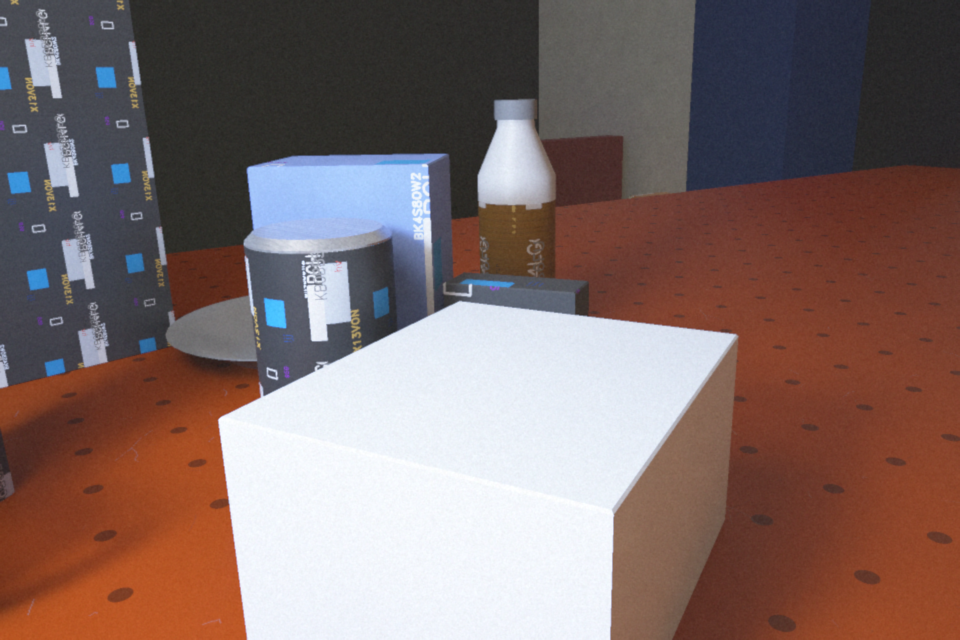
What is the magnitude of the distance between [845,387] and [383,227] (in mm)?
306

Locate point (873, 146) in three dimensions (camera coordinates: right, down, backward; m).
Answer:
(0.883, -0.389, -1.735)

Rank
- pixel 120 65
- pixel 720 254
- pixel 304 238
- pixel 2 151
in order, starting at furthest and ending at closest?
pixel 720 254, pixel 120 65, pixel 2 151, pixel 304 238

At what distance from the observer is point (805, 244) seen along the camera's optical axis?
2.921 ft

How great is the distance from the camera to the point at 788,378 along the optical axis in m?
0.490

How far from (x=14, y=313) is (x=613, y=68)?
138.42 inches

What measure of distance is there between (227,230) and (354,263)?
289.4 centimetres

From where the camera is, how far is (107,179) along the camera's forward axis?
0.529 metres

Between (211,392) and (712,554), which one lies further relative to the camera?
(211,392)

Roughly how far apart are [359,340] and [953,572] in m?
0.252

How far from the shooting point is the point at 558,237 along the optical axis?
38.20 inches

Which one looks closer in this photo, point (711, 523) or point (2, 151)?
point (711, 523)

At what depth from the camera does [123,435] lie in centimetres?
43.2

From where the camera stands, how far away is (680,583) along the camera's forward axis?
26.3 centimetres

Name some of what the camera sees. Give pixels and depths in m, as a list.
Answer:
- bottle [517,197]: 0.536 m

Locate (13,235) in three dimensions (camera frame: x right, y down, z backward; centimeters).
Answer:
(-29.9, -5.4, -49.6)

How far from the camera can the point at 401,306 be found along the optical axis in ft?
1.299

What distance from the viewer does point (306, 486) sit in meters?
0.231
